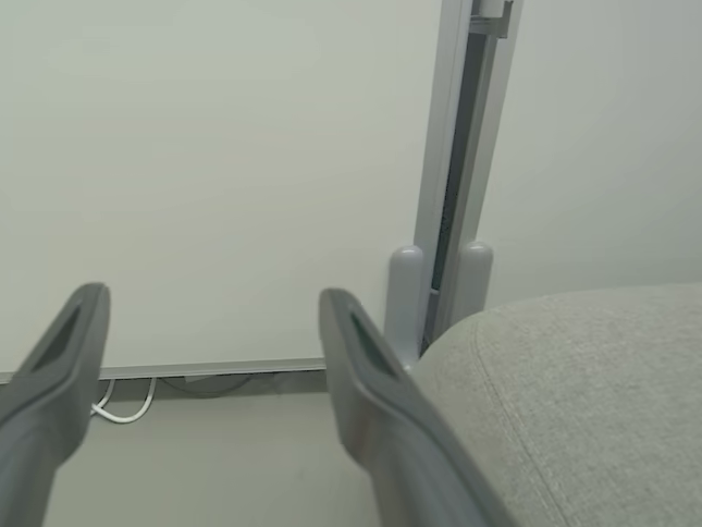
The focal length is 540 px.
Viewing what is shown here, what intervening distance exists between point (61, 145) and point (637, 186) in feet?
2.100

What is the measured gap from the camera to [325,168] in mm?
594

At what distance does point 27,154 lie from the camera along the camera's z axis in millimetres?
509

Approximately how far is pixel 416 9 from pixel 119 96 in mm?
302

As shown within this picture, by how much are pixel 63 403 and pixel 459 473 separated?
0.056 meters

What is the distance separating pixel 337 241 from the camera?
25.20 inches

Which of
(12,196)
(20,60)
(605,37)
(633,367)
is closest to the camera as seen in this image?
(633,367)

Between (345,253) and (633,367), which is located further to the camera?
(345,253)

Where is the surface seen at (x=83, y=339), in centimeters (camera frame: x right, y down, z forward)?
(-4.4, 1.3, 8.1)

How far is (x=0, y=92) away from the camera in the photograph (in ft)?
1.561

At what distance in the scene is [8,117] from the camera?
48.8cm

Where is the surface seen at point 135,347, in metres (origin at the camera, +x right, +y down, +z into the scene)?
(-0.280, 0.111, 0.653)

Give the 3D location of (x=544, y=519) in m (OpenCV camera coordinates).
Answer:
(0.082, 0.111, 0.250)

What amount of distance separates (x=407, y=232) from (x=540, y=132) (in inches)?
6.70

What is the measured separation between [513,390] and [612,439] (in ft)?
0.179

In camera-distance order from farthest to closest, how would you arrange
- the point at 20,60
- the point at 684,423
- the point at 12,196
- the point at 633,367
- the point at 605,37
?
1. the point at 605,37
2. the point at 12,196
3. the point at 20,60
4. the point at 633,367
5. the point at 684,423

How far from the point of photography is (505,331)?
0.362 meters

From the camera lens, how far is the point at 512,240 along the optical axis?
27.08 inches

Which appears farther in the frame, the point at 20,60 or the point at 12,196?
the point at 12,196

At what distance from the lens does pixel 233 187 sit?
0.579m

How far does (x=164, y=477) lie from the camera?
61.6cm

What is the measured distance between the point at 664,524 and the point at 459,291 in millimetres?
474

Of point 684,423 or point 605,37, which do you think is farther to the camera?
point 605,37
